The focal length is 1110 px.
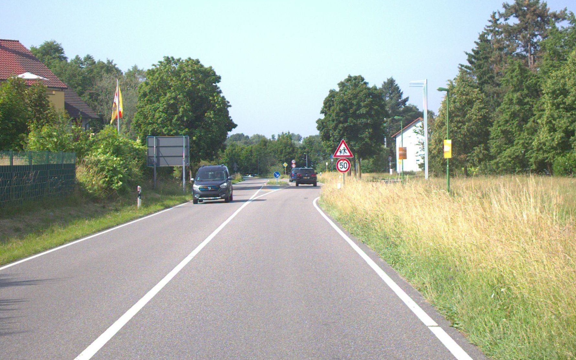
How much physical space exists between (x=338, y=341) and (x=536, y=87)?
71427 millimetres

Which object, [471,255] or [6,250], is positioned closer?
[471,255]

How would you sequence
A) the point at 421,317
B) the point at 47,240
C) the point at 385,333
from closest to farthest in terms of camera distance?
the point at 385,333
the point at 421,317
the point at 47,240

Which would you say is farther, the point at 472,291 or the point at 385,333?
the point at 472,291

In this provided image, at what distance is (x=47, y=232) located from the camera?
88.9ft

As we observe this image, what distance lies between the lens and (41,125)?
167 ft

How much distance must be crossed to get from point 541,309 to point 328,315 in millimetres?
3411

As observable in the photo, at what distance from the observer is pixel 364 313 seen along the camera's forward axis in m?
11.9

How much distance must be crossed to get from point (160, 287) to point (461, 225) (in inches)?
197

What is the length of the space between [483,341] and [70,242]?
52.3 ft

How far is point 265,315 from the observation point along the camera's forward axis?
11.6 metres

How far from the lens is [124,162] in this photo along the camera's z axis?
151 ft

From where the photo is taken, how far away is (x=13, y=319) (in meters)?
11.6

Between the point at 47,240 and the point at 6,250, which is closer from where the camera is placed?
the point at 6,250

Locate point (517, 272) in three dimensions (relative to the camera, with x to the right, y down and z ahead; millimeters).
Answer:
(2135, 857, 10317)

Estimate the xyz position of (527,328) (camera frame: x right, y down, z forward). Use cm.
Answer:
(202, 124, 935)

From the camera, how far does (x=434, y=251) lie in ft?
48.8

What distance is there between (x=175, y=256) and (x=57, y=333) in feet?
29.9

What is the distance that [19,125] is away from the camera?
54.2 m

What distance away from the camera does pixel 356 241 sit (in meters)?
23.7

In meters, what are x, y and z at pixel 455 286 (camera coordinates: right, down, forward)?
(1.96, 1.25, 13.04)

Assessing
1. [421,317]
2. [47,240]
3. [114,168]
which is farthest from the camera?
[114,168]

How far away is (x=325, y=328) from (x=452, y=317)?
5.31ft
